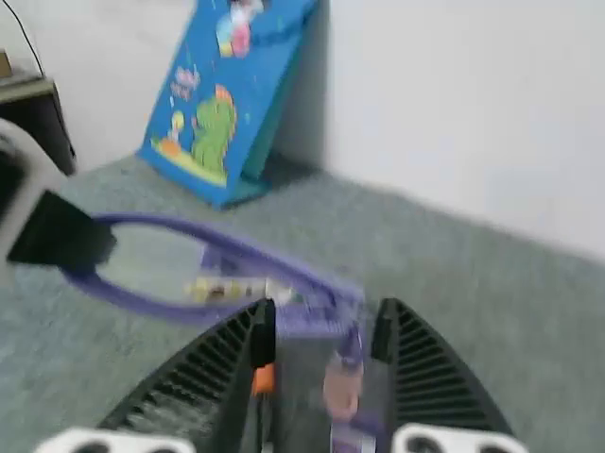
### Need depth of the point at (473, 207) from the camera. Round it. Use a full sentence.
Along the camera's viewing axis, the point at (473, 207) is 45 centimeters out.

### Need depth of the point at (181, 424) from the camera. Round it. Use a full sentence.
Along the camera's viewing axis, the point at (181, 424) is 8 centimeters out.

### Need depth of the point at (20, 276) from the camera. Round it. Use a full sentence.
Along the camera's viewing axis, the point at (20, 276) is 39 centimeters out.

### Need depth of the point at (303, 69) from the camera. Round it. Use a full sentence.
Along the camera's viewing axis, the point at (303, 69) is 51 centimeters out.

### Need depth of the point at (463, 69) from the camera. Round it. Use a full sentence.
Along the camera's viewing axis, the point at (463, 69) is 39 centimeters out.

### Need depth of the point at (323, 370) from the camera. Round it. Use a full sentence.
Along the camera's viewing axis, the point at (323, 370) is 30 centimeters out.

